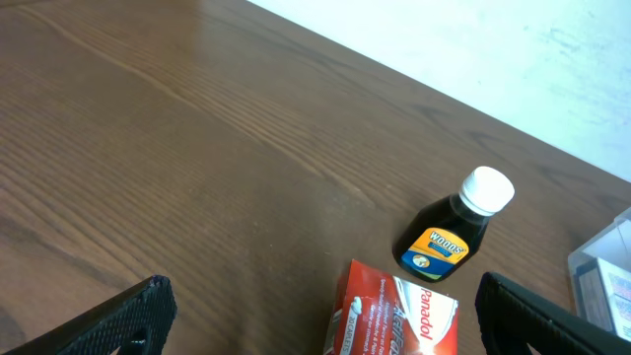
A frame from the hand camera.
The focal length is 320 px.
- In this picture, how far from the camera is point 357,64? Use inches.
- Its depth is about 22.3in.
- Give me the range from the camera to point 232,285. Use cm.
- 23.5cm, roughly.
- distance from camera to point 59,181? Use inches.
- Estimated at 10.0in.
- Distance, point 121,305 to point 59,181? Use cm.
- ~24.6cm
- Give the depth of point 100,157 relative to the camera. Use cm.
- I'd say 28.1cm.
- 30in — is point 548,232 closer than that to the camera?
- yes
